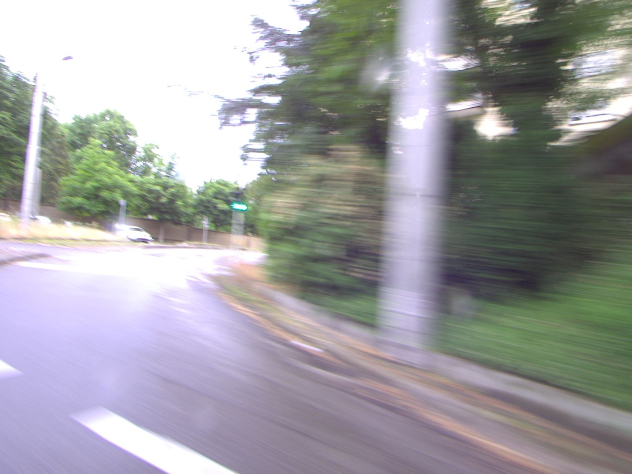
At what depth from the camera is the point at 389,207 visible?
6.14 m

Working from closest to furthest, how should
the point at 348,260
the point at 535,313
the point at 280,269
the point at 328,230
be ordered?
the point at 535,313, the point at 328,230, the point at 348,260, the point at 280,269

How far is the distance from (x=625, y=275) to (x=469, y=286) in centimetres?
173

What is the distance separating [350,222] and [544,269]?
2.65 metres

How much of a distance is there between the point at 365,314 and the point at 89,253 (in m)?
12.8

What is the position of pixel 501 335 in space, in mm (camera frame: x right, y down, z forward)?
(2104, 1078, 4312)

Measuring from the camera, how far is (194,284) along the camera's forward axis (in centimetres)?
1064

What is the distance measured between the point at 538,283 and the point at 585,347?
178cm

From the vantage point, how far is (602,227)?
234 inches

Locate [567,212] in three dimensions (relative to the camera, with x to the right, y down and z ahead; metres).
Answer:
(3.24, -0.31, 4.90)

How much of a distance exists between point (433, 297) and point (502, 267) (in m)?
1.58

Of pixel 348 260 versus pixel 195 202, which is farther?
pixel 195 202

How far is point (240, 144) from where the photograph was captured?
9108mm

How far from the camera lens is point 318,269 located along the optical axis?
20.6 feet

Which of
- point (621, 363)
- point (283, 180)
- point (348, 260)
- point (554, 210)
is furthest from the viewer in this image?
point (283, 180)

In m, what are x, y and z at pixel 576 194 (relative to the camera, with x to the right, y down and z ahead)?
(3.39, -0.54, 4.97)

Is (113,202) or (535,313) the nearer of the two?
(535,313)

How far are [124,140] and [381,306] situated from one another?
6544cm

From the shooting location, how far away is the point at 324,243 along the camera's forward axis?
20.4ft

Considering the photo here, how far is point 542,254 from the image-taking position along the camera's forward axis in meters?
4.77

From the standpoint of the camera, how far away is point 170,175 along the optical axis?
1715 inches

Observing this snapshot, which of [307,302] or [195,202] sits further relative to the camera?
[195,202]

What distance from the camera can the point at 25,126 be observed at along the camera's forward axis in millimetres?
32942
